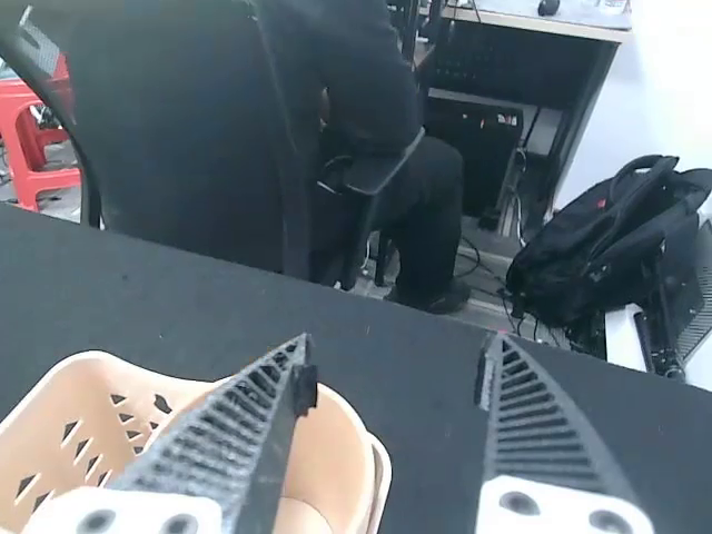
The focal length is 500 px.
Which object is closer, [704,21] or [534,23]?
[704,21]

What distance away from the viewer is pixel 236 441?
9.2 centimetres

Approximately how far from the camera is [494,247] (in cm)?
132.5

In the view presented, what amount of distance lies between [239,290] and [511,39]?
113.3 centimetres

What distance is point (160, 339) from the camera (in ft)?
1.312

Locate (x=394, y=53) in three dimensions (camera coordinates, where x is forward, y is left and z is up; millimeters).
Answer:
(556, -49, 226)

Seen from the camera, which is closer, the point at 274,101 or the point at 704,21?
the point at 274,101

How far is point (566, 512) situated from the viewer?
73 mm

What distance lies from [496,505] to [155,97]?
1.859 ft

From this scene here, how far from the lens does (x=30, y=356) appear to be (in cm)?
38.7

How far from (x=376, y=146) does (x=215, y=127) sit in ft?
0.656

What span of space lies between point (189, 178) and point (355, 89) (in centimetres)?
22.1

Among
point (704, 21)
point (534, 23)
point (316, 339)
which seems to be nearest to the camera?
point (316, 339)

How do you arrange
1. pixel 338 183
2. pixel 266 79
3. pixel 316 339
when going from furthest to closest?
pixel 338 183
pixel 266 79
pixel 316 339

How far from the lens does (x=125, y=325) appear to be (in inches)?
16.12

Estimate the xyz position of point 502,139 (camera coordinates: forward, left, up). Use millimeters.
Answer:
(1343, -405, 320)

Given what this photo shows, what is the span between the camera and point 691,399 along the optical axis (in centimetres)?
37.7

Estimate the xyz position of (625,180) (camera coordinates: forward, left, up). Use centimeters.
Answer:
(92.9, -50.5, 14.5)

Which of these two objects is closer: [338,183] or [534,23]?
[338,183]

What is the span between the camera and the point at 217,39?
1.626 ft

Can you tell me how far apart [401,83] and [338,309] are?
0.295m

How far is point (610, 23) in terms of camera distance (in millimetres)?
1105

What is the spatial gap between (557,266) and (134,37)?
793mm
